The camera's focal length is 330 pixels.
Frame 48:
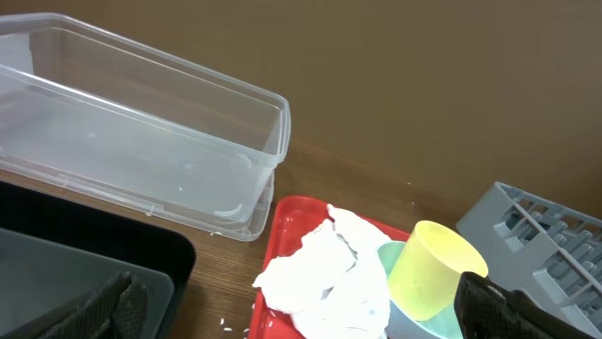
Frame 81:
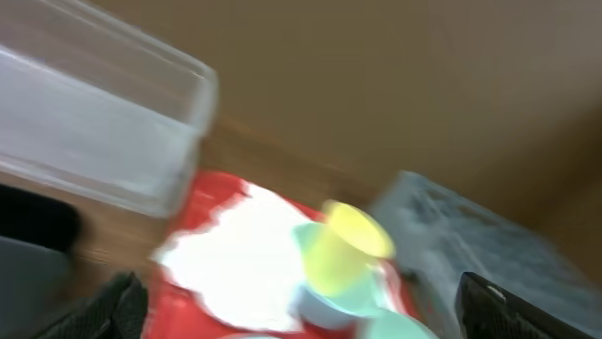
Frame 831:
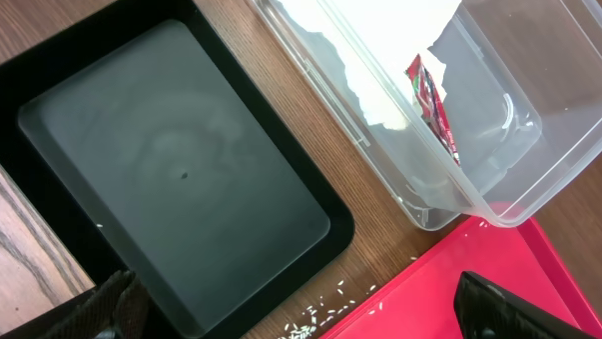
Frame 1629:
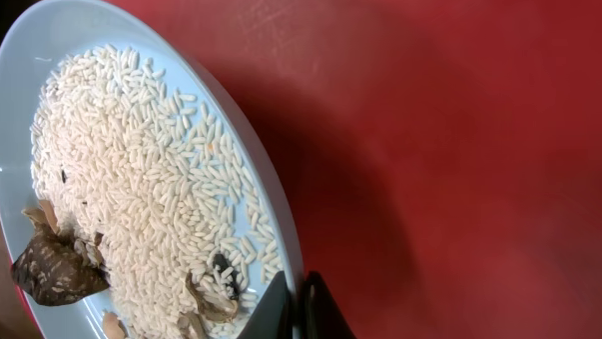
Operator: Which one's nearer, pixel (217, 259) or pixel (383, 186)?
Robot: Looks like pixel (217, 259).
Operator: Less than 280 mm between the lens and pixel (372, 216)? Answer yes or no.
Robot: Yes
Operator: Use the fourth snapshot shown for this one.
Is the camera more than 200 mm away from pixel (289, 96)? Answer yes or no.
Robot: No
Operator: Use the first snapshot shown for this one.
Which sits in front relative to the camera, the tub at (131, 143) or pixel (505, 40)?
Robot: Closer: the tub at (131, 143)
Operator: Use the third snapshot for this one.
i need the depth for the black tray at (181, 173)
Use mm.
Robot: That's 290 mm.
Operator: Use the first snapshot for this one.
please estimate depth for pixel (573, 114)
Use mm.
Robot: That's 605 mm.
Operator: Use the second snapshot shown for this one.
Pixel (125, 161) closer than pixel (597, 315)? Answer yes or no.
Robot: Yes
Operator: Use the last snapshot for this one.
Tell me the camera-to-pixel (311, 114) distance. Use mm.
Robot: Depth: 140 mm.
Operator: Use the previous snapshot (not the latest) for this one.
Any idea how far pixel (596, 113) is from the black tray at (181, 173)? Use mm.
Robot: They're about 362 mm apart.
